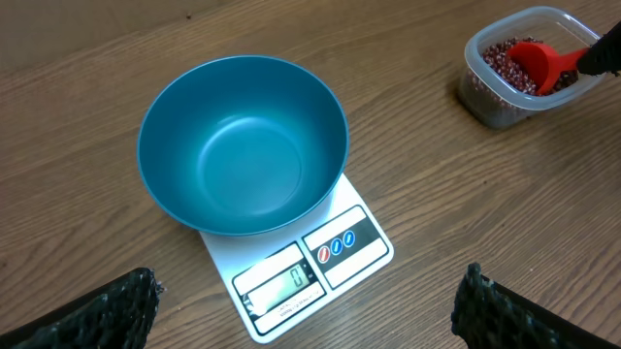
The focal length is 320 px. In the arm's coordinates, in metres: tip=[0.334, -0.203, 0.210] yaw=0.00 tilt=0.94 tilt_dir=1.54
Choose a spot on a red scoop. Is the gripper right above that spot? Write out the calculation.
Red scoop: pixel (544, 63)
Going straight down, the gripper lands at: (298, 322)
Offset right in the picture ~ 0.258 m
Offset up in the picture ~ 0.250 m
Picture right, in the arm's axes = (cos(yaw), sin(yaw)) = (cos(0.00), sin(0.00)) = (1.000, 0.000)
Picture up, in the arm's axes = (-sin(yaw), cos(yaw)) = (0.000, 1.000)
Move = offset right * picture right + offset up * picture up = 0.258 * (1.000, 0.000) + 0.250 * (0.000, 1.000) = (0.258, 0.250) m
Goal = tip + move = (0.334, -0.203) + (0.258, 0.250) = (0.592, 0.047) m
Distance to move = sqrt(0.258**2 + 0.250**2) = 0.359 m
Lined up (within 0.02 m)? 0.359 >= 0.02, so no
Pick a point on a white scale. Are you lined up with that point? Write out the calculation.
White scale: pixel (289, 267)
Going straight down, the gripper lands at: (298, 322)
Offset right in the picture ~ -0.009 m
Offset up in the picture ~ 0.045 m
Picture right, in the arm's axes = (cos(yaw), sin(yaw)) = (cos(0.00), sin(0.00)) = (1.000, 0.000)
Picture up, in the arm's axes = (-sin(yaw), cos(yaw)) = (0.000, 1.000)
Move = offset right * picture right + offset up * picture up = -0.009 * (1.000, 0.000) + 0.045 * (0.000, 1.000) = (-0.009, 0.045) m
Goal = tip + move = (0.334, -0.203) + (-0.009, 0.045) = (0.325, -0.158) m
Distance to move = sqrt((-0.009)**2 + 0.045**2) = 0.046 m
Lined up (within 0.02 m)? 0.046 >= 0.02, so no
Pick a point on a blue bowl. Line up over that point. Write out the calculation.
Blue bowl: pixel (245, 136)
Going straight down, the gripper lands at: (298, 322)
Offset right in the picture ~ -0.059 m
Offset up in the picture ~ 0.170 m
Picture right, in the arm's axes = (cos(yaw), sin(yaw)) = (cos(0.00), sin(0.00)) = (1.000, 0.000)
Picture up, in the arm's axes = (-sin(yaw), cos(yaw)) = (0.000, 1.000)
Move = offset right * picture right + offset up * picture up = -0.059 * (1.000, 0.000) + 0.170 * (0.000, 1.000) = (-0.059, 0.170) m
Goal = tip + move = (0.334, -0.203) + (-0.059, 0.170) = (0.275, -0.033) m
Distance to move = sqrt((-0.059)**2 + 0.170**2) = 0.180 m
Already lined up (within 0.02 m)? 0.180 >= 0.02, so no
